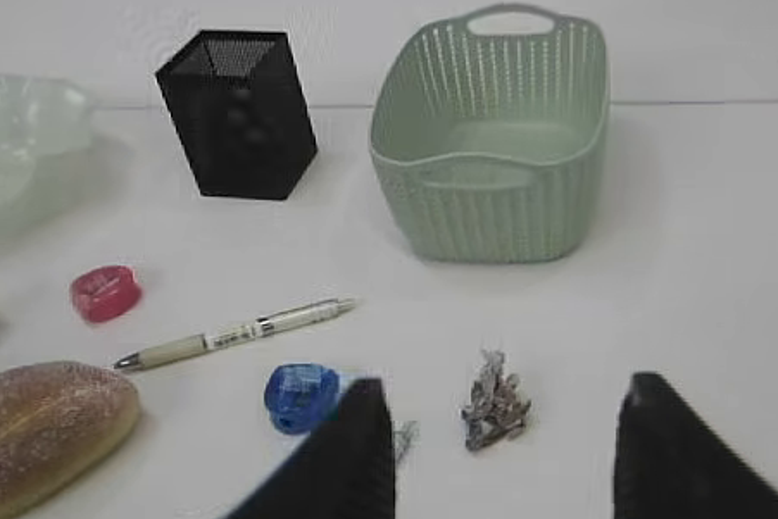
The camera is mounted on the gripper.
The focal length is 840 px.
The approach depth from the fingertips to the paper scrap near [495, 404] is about 28.1 cm.
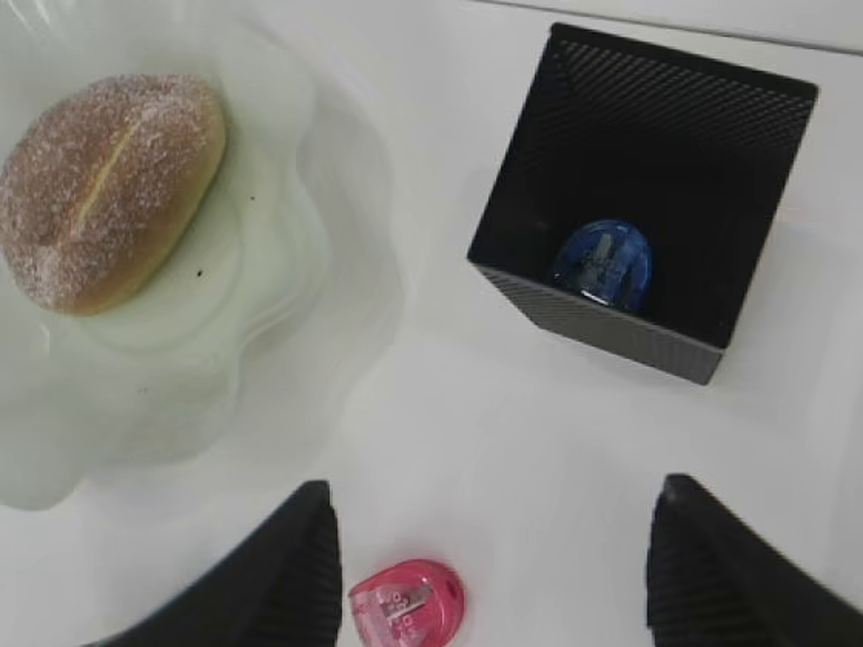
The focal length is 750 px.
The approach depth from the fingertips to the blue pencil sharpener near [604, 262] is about 16.4 cm.
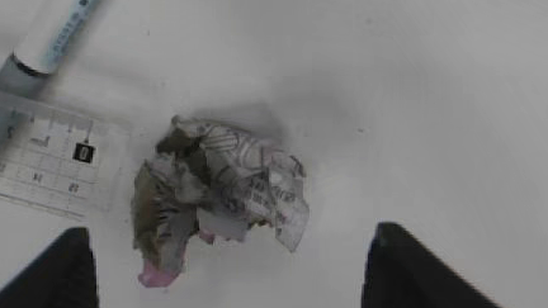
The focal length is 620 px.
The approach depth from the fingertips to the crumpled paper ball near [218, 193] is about 4.6 cm.
